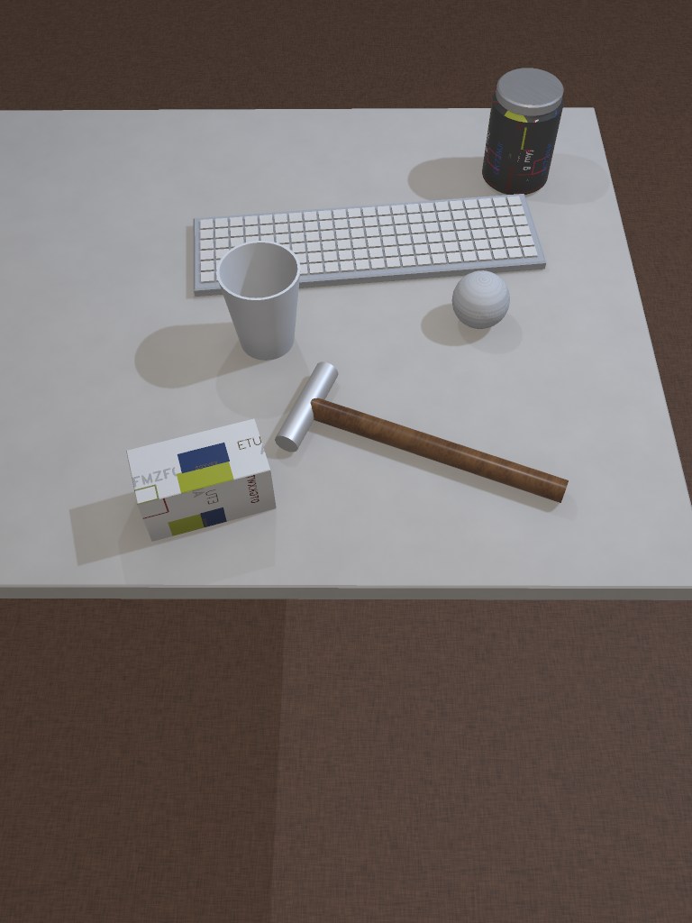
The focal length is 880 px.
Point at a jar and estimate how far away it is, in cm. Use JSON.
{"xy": [523, 131], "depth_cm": 109.0}
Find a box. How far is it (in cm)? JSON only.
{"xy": [201, 479], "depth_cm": 84.5}
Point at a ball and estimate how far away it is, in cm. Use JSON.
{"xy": [480, 299], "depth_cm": 99.4}
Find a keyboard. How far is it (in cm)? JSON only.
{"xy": [381, 241], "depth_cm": 111.2}
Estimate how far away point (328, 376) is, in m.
0.978
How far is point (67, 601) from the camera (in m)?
1.749
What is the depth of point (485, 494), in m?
0.918
